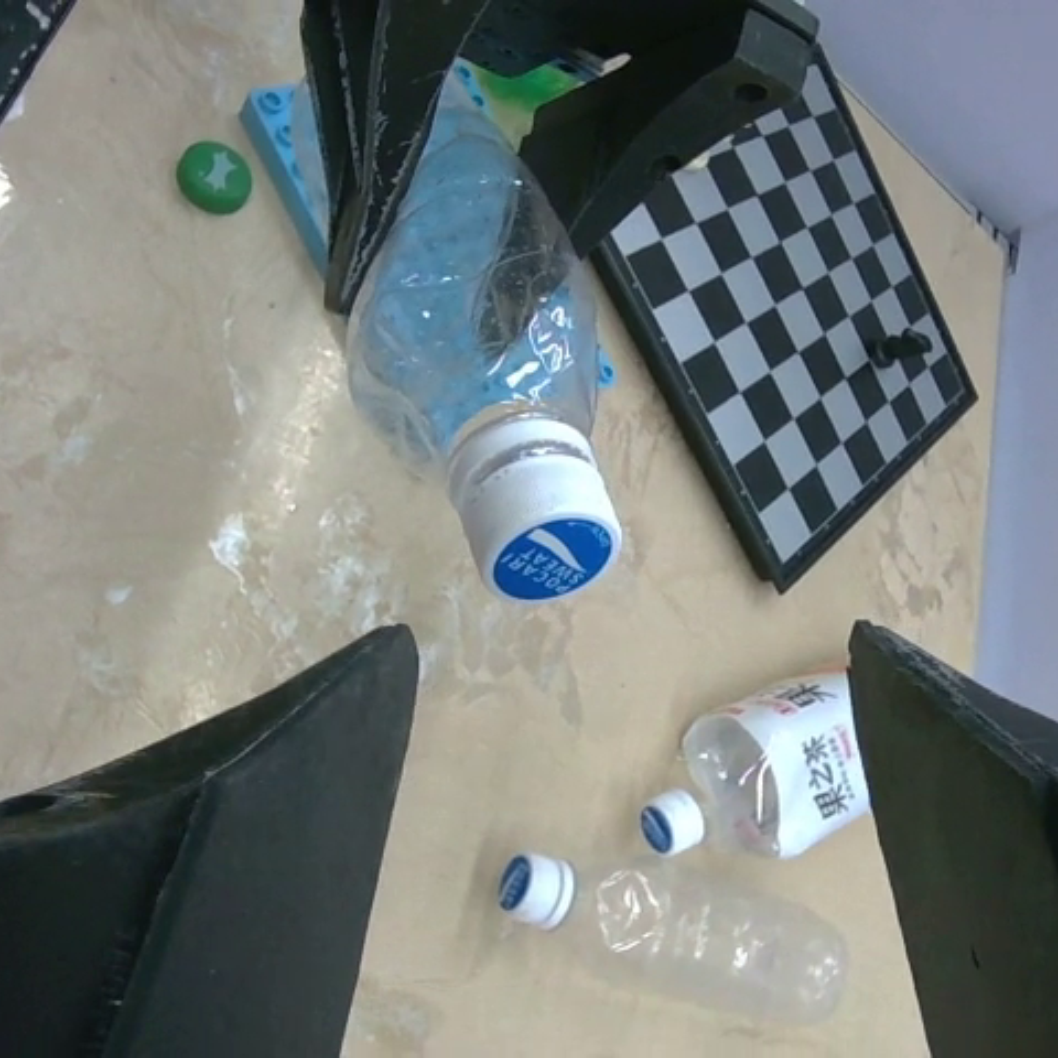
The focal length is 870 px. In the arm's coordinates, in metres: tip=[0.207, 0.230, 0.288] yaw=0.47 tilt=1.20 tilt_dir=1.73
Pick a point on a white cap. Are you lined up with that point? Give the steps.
White cap: pixel (536, 882)
Spot straight below the gripper: (232, 696)
Error right in the picture: about 0.125 m
Error up in the picture: about -0.080 m
Picture right, in the arm's axes = (cos(yaw), sin(yaw)) = (cos(0.47), sin(0.47)) = (0.892, 0.453)
Picture up, in the arm's axes = (-sin(yaw), cos(yaw)) = (-0.453, 0.892)
Move = error right * picture right + error up * picture up = 0.125 * (0.892, 0.453) + (-0.080) * (-0.453, 0.892) = (0.148, -0.015) m
New position = tip + move = (0.207, 0.230) + (0.148, -0.015) = (0.355, 0.215) m
Length of the move = sqrt(0.148^2 + (-0.015)^2) = 0.149 m
Lined up (within 0.02 m)? 0.149 >= 0.02, so no
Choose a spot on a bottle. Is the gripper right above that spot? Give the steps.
Bottle: pixel (657, 926)
Spot straight below the gripper: (232, 696)
Error right in the picture: about 0.185 m
Error up in the picture: about -0.105 m
Picture right, in the arm's axes = (cos(yaw), sin(yaw)) = (cos(0.47), sin(0.47)) = (0.892, 0.453)
Picture up, in the arm's axes = (-sin(yaw), cos(yaw)) = (-0.453, 0.892)
Move = error right * picture right + error up * picture up = 0.185 * (0.892, 0.453) + (-0.105) * (-0.453, 0.892) = (0.213, -0.010) m
New position = tip + move = (0.207, 0.230) + (0.213, -0.010) = (0.420, 0.220) m
Length of the move = sqrt(0.213^2 + (-0.010)^2) = 0.213 m
Lined up (within 0.02 m)? 0.213 >= 0.02, so no
